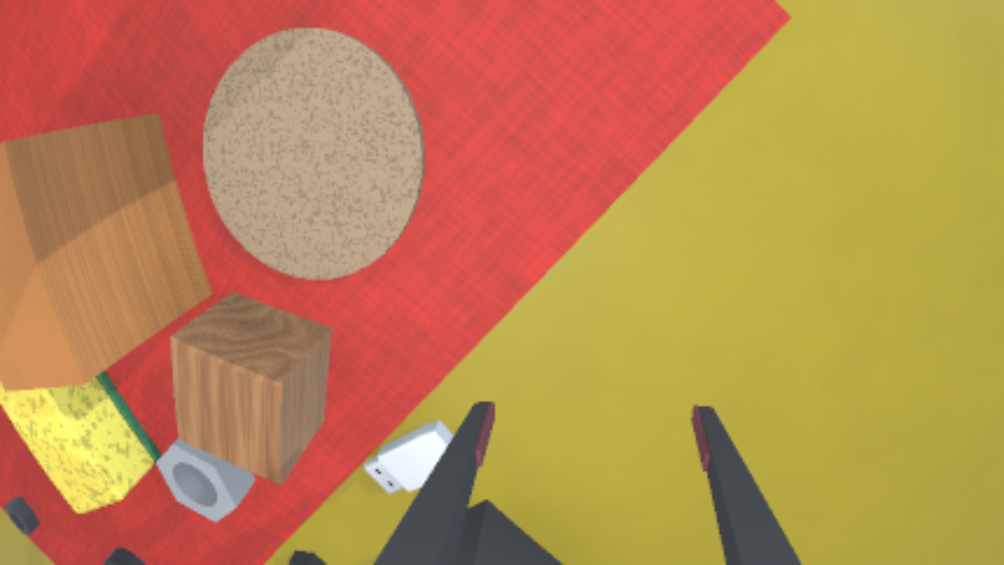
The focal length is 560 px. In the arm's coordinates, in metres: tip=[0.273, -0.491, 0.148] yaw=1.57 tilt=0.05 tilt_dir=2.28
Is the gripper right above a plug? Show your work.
Plug: at (409, 458)
Where the gripper would land: (587, 282)
Error right in the picture ≈ -0.067 m
Error up in the picture ≈ -0.069 m
Picture right, in the arm's axes = (cos(yaw), sin(yaw)) = (cos(1.57), sin(1.57)) = (0.001, 1.000)
Picture up, in the arm's axes = (-sin(yaw), cos(yaw)) = (-1.000, 0.001)
Move = error right × picture right + error up × picture up = -0.067 × (0.001, 1.000) + (-0.069) × (-1.000, 0.001) = (0.069, -0.067) m
New position = tip + move = (0.273, -0.491) + (0.069, -0.067) = (0.342, -0.558) m
Distance to move = √(0.069² + (-0.067)²) = 0.096 m
Lined up (within 0.02 m)? 0.096 ≥ 0.02, so no
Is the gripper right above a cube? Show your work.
Cube: at (251, 384)
Where the gripper would land: (587, 282)
Error right in the picture ≈ -0.103 m
Error up in the picture ≈ -0.019 m
Picture right, in the arm's axes = (cos(yaw), sin(yaw)) = (cos(1.57), sin(1.57)) = (0.001, 1.000)
Picture up, in the arm's axes = (-sin(yaw), cos(yaw)) = (-1.000, 0.001)
Move = error right × picture right + error up × picture up = -0.103 × (0.001, 1.000) + (-0.019) × (-1.000, 0.001) = (0.019, -0.103) m
New position = tip + move = (0.273, -0.491) + (0.019, -0.103) = (0.292, -0.594) m
Distance to move = √(0.019² + (-0.103)²) = 0.105 m
Lined up (within 0.02 m)? 0.105 ≥ 0.02, so no
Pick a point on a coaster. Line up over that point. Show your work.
Coaster: at (314, 152)
Where the gripper would land: (587, 282)
Error right in the picture ≈ -0.090 m
Error up in the picture ≈ 0.045 m
Picture right, in the arm's axes = (cos(yaw), sin(yaw)) = (cos(1.57), sin(1.57)) = (0.001, 1.000)
Picture up, in the arm's axes = (-sin(yaw), cos(yaw)) = (-1.000, 0.001)
Move = error right × picture right + error up × picture up = -0.090 × (0.001, 1.000) + 0.045 × (-1.000, 0.001) = (-0.045, -0.090) m
New position = tip + move = (0.273, -0.491) + (-0.045, -0.090) = (0.228, -0.581) m
Distance to move = √((-0.045)² + (-0.090)²) = 0.101 m
Lined up before moving (within 0.02 m)? 0.101 ≥ 0.02, so no
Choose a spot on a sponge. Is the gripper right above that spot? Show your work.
Sponge: at (80, 437)
Where the gripper would land: (587, 282)
Error right in the picture ≈ -0.223 m
Error up in the picture ≈ -0.069 m
Picture right, in the arm's axes = (cos(yaw), sin(yaw)) = (cos(1.57), sin(1.57)) = (0.001, 1.000)
Picture up, in the arm's axes = (-sin(yaw), cos(yaw)) = (-1.000, 0.001)
Move = error right × picture right + error up × picture up = -0.223 × (0.001, 1.000) + (-0.069) × (-1.000, 0.001) = (0.069, -0.223) m
New position = tip + move = (0.273, -0.491) + (0.069, -0.223) = (0.342, -0.714) m
Distance to move = √(0.069² + (-0.223)²) = 0.233 m
Lined up (within 0.02 m)? 0.233 ≥ 0.02, so no
